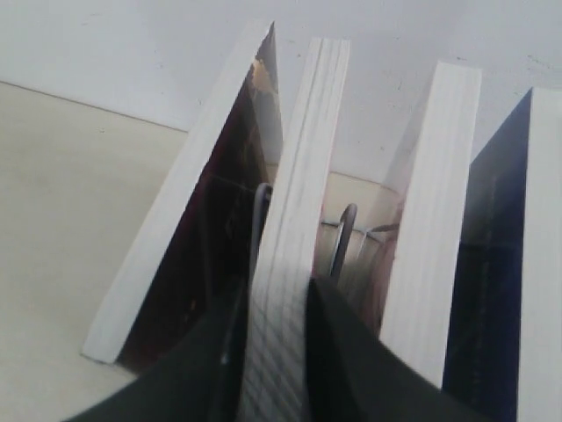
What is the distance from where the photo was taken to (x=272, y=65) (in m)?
0.202

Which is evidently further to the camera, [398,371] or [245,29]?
[245,29]

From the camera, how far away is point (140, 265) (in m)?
0.127

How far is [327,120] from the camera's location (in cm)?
13.9

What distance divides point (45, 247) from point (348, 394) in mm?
357

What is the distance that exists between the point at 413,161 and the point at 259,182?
0.091 meters

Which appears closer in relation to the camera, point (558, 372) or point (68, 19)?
point (558, 372)

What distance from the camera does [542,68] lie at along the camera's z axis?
25.4cm

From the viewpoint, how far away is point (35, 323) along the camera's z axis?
12.74 inches

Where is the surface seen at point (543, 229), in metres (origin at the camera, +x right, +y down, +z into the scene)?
(0.080, 0.011, 0.132)

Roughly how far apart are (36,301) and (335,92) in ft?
0.985

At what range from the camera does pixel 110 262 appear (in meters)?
0.350

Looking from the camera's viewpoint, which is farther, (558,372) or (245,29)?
(245,29)

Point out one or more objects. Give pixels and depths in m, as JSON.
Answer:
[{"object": "upright book", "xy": [294, 176], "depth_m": 0.127}]

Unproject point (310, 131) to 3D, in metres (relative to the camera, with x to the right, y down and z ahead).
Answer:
(0.010, -0.019, 0.137)

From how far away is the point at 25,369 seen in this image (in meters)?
0.307

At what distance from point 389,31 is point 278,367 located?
9.13 inches

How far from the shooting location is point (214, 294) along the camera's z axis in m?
0.181
